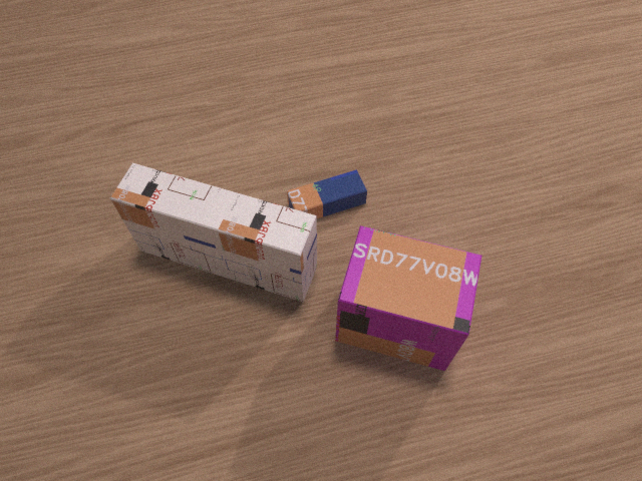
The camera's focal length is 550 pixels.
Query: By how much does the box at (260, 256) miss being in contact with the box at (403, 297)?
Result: 3 centimetres
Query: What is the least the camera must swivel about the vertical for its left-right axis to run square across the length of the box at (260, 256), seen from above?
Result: 71°
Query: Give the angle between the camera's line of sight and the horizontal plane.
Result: 60°
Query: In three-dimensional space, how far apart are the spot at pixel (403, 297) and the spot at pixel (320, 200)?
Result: 12 centimetres
